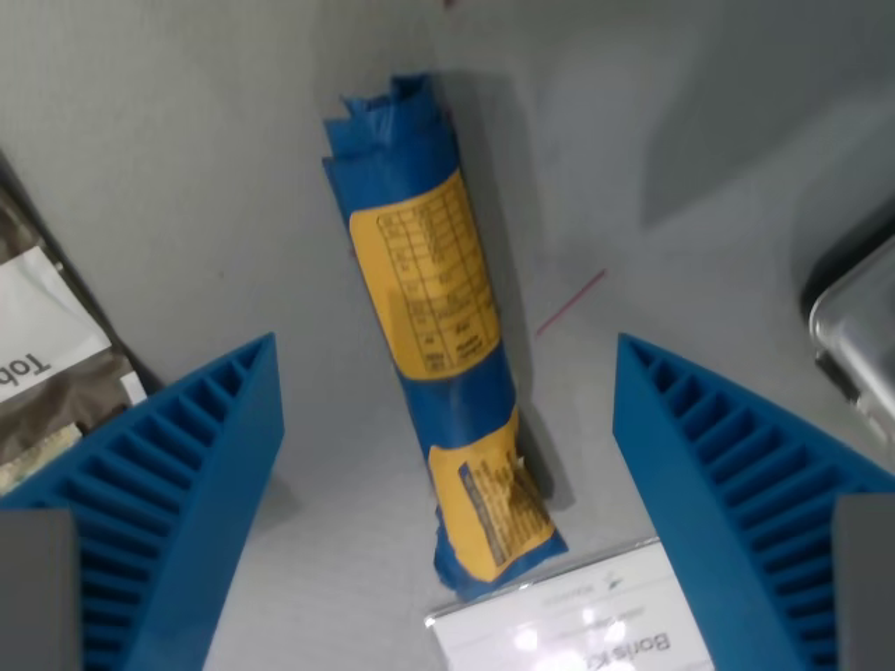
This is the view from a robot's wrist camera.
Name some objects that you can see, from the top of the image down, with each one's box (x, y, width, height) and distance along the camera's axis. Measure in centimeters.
1. blue rolled package: [323, 75, 243, 525]; 20.5 cm
2. white name badge: [0, 247, 110, 156]; 25.5 cm
3. white name badge: [427, 542, 286, 129]; 29.7 cm

